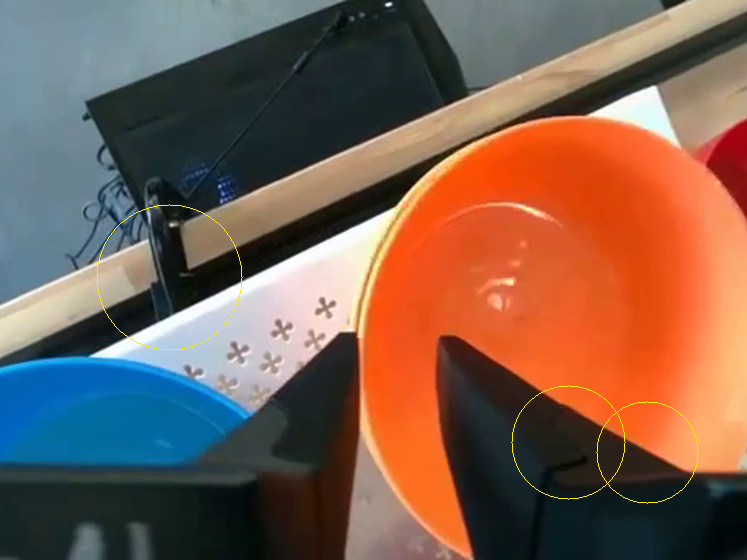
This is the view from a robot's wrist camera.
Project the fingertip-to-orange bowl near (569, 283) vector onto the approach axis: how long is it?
7.1 cm.
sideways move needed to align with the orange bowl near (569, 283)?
6.1 cm right.
